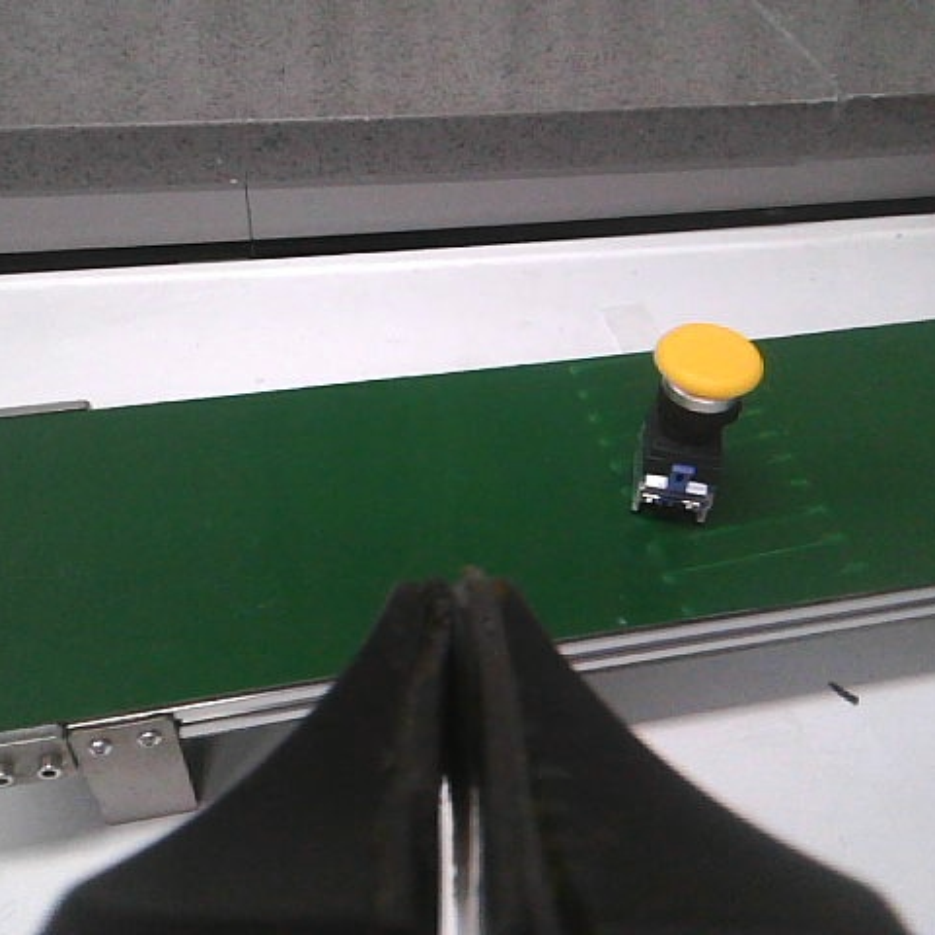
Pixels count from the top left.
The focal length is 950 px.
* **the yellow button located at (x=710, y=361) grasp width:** 39 mm
